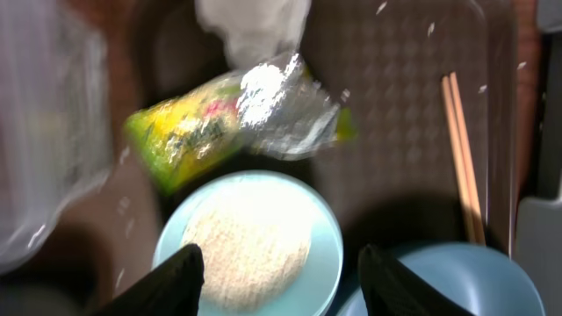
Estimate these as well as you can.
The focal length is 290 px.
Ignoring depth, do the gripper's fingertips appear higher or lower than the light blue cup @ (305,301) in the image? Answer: higher
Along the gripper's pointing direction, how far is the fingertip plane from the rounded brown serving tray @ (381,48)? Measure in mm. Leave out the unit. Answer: 173
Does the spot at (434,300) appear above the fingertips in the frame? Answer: no
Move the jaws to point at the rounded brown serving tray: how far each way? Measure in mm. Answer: 79 to the right, then 51 up
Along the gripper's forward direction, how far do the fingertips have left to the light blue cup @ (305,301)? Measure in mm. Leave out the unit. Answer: 64
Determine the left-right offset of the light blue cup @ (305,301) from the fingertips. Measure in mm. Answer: 16 to the right
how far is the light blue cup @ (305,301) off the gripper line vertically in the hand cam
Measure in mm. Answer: 105 down
